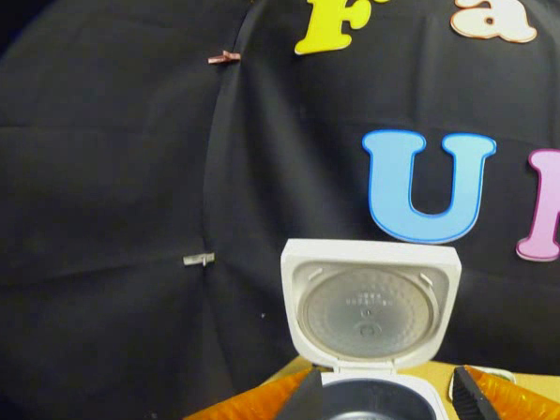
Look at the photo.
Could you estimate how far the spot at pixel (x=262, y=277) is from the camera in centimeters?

I'd say 90.7 cm.

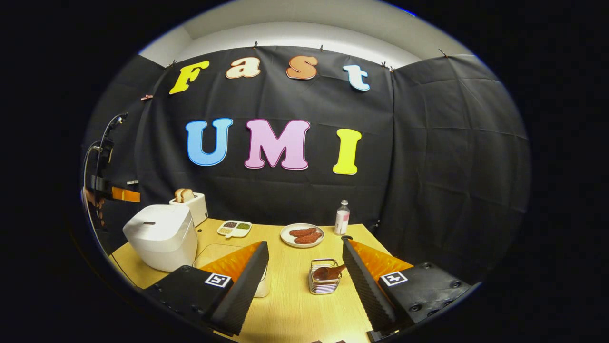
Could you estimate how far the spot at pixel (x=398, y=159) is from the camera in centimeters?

I'd say 92.9 cm.

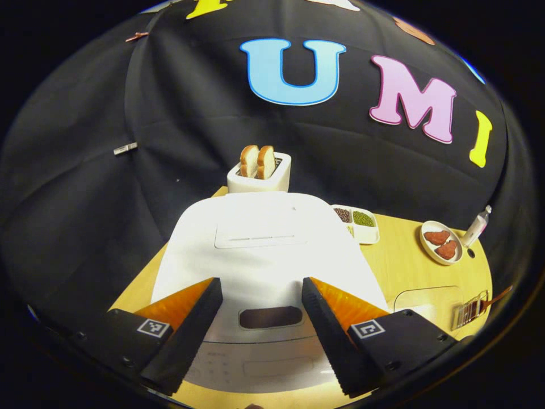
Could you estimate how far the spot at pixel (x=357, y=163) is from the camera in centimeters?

I'd say 53.4 cm.

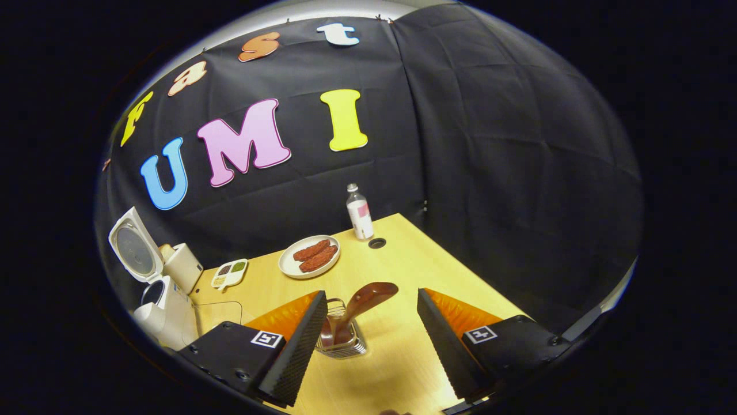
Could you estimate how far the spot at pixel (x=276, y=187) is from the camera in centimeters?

I'd say 64.5 cm.

